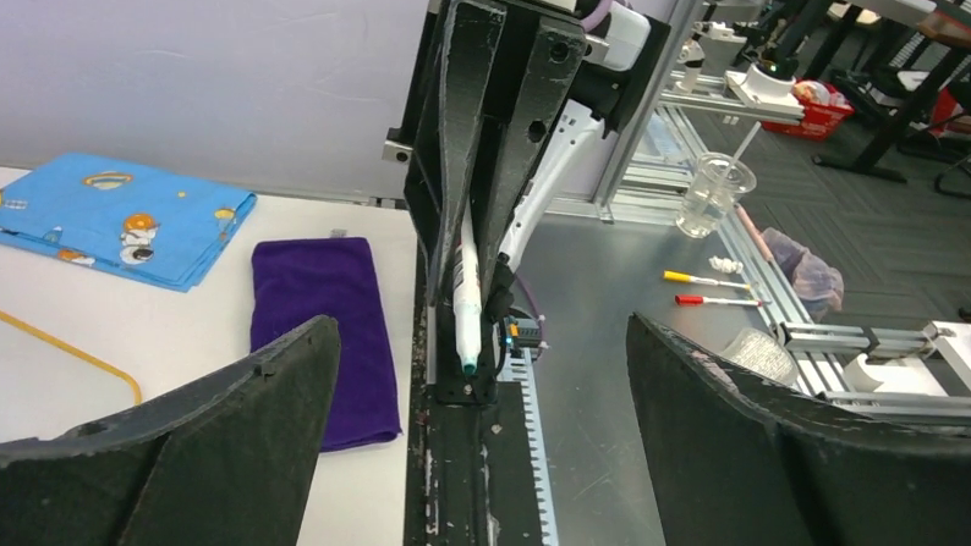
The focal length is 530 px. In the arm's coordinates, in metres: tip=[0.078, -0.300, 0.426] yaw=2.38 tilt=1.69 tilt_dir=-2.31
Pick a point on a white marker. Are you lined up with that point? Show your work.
White marker: pixel (465, 268)
Spot straight below the gripper: (469, 364)
Offset right in the image ≈ -0.002 m
Offset up in the image ≈ 0.047 m
Image right, in the arm's axes = (cos(yaw), sin(yaw)) = (cos(2.38), sin(2.38)) = (-0.724, 0.690)
Image up, in the arm's axes = (-sin(yaw), cos(yaw)) = (-0.690, -0.724)
Move = offset right × image right + offset up × image up = -0.002 × (-0.724, 0.690) + 0.047 × (-0.690, -0.724) = (-0.031, -0.035) m
Target = tip + move = (0.078, -0.300) + (-0.031, -0.035) = (0.047, -0.335) m
Distance to move = √((-0.031)² + (-0.035)²) = 0.047 m
Lined up (within 0.02 m)? 0.047 ≥ 0.02, so no
